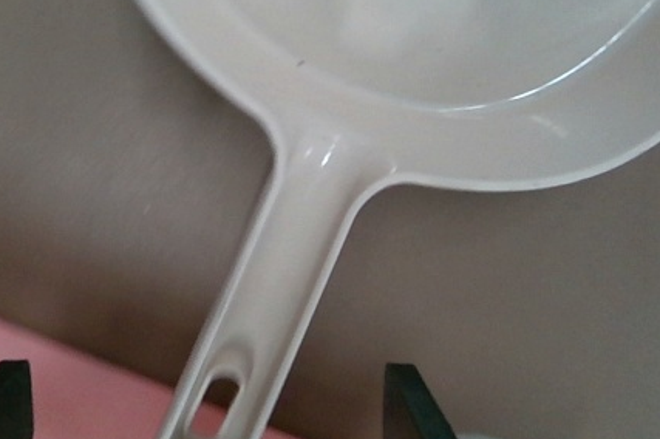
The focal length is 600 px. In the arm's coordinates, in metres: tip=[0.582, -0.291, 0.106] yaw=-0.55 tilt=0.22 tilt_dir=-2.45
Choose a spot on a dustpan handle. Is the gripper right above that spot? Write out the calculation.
Dustpan handle: at (257, 320)
Going straight down, the gripper lands at: (215, 361)
Offset right in the picture ≈ 0.012 m
Offset up in the picture ≈ 0.011 m
Picture right, in the arm's axes = (cos(yaw), sin(yaw)) = (cos(-0.55), sin(-0.55)) = (0.853, -0.523)
Picture up, in the arm's axes = (-sin(yaw), cos(yaw)) = (0.523, 0.853)
Move = offset right × picture right + offset up × picture up = 0.012 × (0.853, -0.523) + 0.011 × (0.523, 0.853) = (0.016, 0.003) m
Target = tip + move = (0.582, -0.291) + (0.016, 0.003) = (0.598, -0.288) m
Distance to move = √(0.016² + 0.003²) = 0.016 m
Lined up (within 0.02 m)? 0.016 < 0.02, so yes
